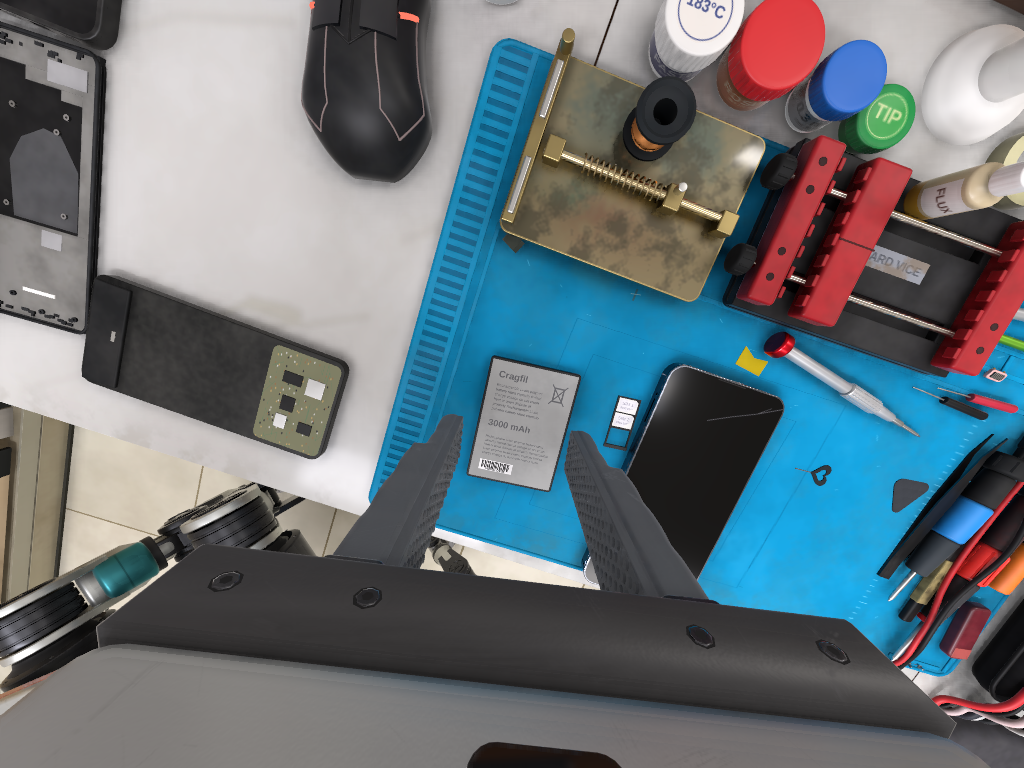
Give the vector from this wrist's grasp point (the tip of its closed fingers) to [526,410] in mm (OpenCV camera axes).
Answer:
(8, -16, 23)

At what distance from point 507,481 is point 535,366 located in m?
0.077

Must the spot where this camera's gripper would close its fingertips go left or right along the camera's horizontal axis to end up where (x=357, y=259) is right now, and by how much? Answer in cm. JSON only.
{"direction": "left", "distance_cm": 9.2}

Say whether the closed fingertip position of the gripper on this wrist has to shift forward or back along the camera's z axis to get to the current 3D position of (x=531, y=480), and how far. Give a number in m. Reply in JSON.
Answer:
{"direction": "forward", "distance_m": 0.034}

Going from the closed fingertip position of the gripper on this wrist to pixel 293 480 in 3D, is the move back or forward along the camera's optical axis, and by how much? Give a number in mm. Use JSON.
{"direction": "forward", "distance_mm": 42}

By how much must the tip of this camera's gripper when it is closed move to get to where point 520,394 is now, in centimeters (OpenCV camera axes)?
(0.4, -2.6, 2.1)

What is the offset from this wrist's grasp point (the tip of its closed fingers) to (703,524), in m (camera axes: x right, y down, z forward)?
(0.122, 0.058, 0.033)

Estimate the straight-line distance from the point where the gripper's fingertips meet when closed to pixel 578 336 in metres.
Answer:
0.075

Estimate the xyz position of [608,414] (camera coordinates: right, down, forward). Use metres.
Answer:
(0.061, 0.019, 0.234)

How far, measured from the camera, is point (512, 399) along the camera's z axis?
0.228m

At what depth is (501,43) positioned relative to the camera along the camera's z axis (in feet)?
0.621

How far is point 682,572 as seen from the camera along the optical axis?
3.85 inches

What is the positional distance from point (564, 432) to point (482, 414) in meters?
0.053

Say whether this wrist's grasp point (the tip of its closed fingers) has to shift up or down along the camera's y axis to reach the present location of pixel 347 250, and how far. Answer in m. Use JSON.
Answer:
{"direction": "up", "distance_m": 0.110}

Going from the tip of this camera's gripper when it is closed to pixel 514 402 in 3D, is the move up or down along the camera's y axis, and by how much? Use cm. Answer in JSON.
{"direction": "up", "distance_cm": 2.1}

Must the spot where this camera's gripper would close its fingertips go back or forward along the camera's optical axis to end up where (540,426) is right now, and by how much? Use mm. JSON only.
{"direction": "forward", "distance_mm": 26}

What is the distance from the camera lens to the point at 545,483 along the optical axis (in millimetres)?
240

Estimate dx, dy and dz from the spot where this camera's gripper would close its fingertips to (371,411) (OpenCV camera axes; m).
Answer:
(-0.091, -0.015, 0.031)

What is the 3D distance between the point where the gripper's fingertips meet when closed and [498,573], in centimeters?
111.4

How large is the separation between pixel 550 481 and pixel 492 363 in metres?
0.085
